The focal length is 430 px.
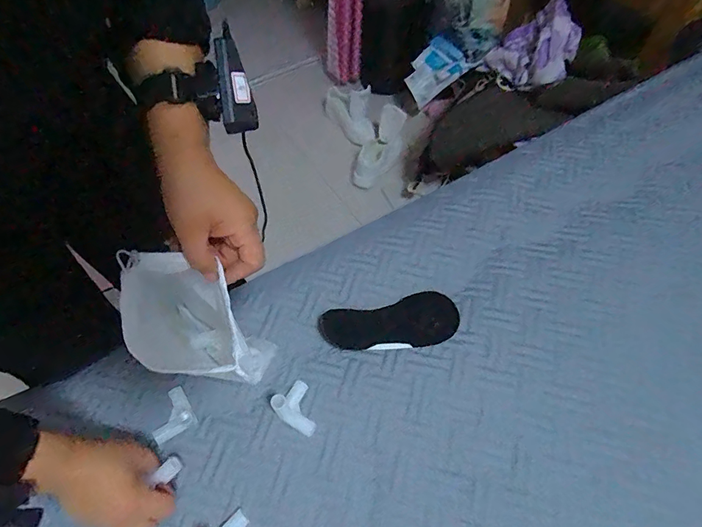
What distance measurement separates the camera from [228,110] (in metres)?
0.348

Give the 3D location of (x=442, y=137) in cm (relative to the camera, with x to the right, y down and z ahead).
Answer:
(32.2, -44.8, 156.6)

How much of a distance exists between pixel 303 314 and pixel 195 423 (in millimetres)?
206

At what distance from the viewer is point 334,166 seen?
1.573 metres

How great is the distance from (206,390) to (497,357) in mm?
399

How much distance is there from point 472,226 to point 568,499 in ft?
1.317

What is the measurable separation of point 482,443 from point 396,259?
0.287 metres

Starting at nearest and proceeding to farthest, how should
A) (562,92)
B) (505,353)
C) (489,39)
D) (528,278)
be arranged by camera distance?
1. (505,353)
2. (528,278)
3. (562,92)
4. (489,39)

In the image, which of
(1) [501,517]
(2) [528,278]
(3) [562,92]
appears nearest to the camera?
(1) [501,517]

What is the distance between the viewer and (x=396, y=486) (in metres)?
0.504

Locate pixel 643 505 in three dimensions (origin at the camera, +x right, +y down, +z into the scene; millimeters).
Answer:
(330, 275, 502)

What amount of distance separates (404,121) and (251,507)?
1.340 meters

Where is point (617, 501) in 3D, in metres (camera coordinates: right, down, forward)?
(0.303, 0.273, 0.504)

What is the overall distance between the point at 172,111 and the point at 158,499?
0.383m

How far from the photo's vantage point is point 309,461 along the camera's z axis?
0.515 m

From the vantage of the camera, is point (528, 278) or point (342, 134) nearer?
point (528, 278)

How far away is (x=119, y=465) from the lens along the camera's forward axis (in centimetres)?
40.9

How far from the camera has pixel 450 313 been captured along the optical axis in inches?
24.43

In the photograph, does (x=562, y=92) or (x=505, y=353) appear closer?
(x=505, y=353)

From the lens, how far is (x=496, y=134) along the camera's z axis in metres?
1.378

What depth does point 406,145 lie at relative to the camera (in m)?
1.506

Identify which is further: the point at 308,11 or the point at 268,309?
the point at 308,11

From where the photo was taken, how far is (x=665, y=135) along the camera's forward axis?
0.799 metres
